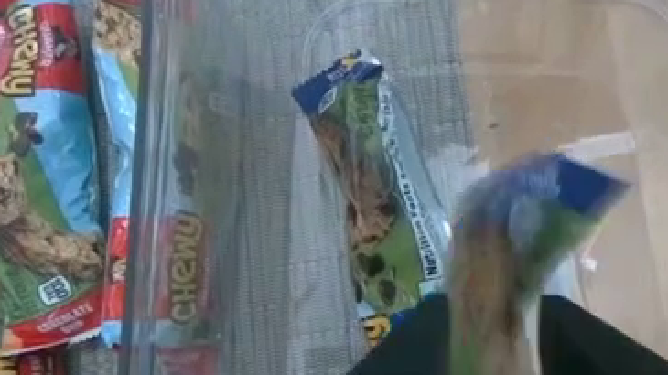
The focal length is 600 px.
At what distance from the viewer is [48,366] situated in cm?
20.6

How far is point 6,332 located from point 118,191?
0.196 feet

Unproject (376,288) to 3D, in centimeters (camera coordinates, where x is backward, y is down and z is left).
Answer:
(-18.2, 3.1, -1.3)

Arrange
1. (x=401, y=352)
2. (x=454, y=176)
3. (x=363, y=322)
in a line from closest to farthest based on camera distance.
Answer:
(x=401, y=352) → (x=363, y=322) → (x=454, y=176)

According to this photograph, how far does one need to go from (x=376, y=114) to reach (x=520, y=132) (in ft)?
0.190

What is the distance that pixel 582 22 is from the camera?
21.5 cm

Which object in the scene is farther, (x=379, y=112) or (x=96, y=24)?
(x=96, y=24)

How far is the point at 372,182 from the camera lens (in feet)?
0.608

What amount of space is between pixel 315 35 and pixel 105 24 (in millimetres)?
70

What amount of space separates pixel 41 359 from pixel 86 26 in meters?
0.123

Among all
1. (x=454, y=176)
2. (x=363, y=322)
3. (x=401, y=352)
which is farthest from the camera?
(x=454, y=176)

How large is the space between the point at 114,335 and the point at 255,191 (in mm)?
66

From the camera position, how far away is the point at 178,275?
0.194 m

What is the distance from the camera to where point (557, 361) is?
8.6cm

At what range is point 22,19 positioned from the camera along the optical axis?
0.230 metres

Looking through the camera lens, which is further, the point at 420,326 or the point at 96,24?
the point at 96,24

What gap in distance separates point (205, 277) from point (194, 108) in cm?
5.8

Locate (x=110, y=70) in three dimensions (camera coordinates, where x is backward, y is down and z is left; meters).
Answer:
(-0.205, -0.037, 0.069)

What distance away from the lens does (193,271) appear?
0.199m

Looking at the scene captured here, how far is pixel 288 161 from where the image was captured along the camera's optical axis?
22.0cm

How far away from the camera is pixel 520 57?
216 millimetres

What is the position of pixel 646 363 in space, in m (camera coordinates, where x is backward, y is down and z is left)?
(-0.071, 0.023, -0.041)
